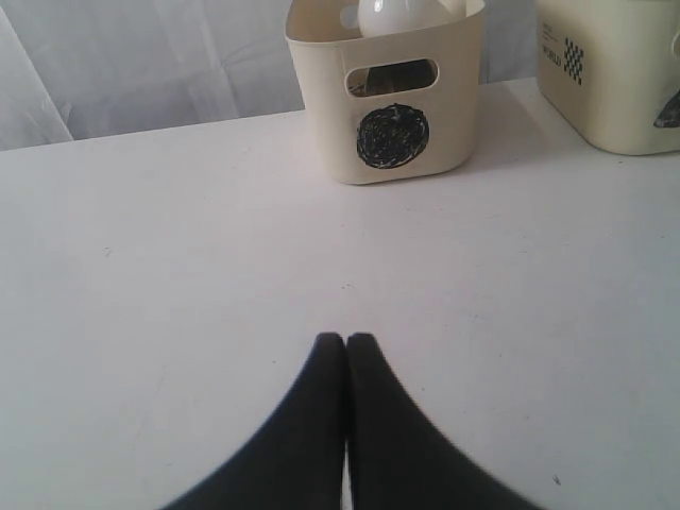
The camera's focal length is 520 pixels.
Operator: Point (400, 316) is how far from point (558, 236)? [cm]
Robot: 14.8 centimetres
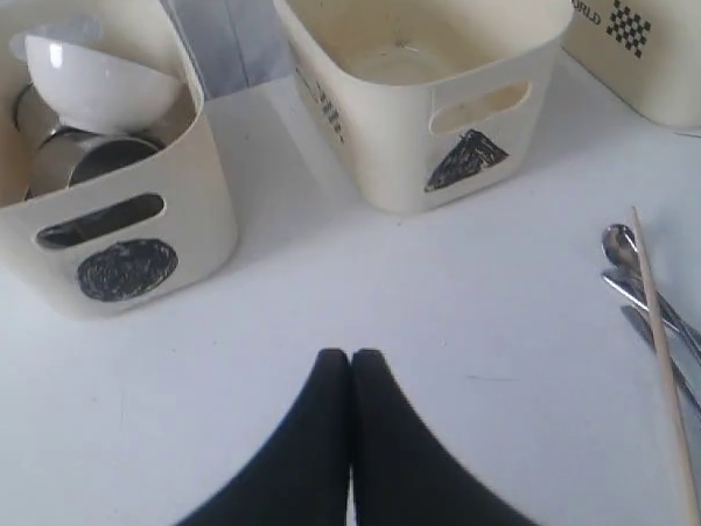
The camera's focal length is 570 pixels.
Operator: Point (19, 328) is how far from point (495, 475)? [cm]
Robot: 36.0 centimetres
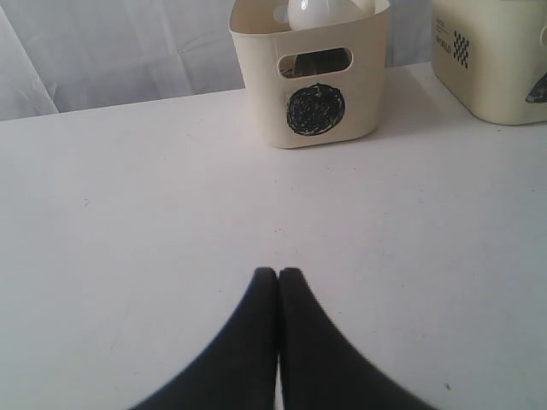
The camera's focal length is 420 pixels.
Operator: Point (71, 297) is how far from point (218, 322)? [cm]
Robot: 13.7 centimetres
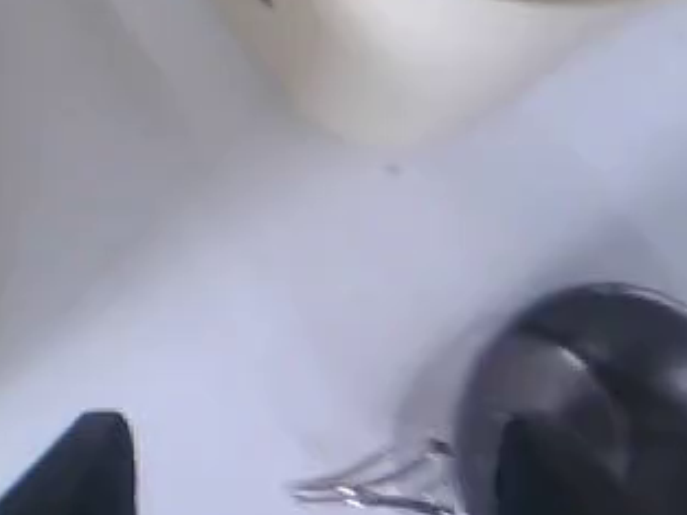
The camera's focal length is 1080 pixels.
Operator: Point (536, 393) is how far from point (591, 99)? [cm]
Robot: 10.4 centimetres
